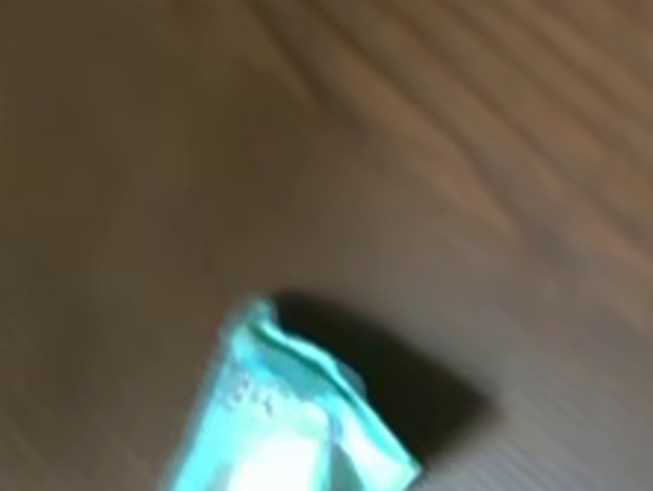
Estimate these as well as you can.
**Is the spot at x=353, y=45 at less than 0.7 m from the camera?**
Yes

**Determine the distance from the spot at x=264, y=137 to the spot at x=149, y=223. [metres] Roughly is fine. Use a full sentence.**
The Euclidean distance from the spot at x=264, y=137 to the spot at x=149, y=223 measures 0.05 m.

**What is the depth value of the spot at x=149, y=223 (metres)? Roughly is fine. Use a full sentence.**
The camera is separated from the spot at x=149, y=223 by 0.34 m.

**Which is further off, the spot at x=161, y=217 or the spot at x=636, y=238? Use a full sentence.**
Comparing the spot at x=636, y=238 and the spot at x=161, y=217, the more distant object is the spot at x=161, y=217.

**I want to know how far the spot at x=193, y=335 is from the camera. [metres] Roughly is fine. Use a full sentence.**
The camera sees the spot at x=193, y=335 at a depth of 0.33 m.

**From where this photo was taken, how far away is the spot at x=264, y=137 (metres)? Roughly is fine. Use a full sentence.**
From the viewpoint of this photo, the spot at x=264, y=137 is 0.33 m away.

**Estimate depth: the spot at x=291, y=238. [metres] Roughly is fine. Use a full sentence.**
Looking through the camera, the spot at x=291, y=238 is about 0.32 m away.

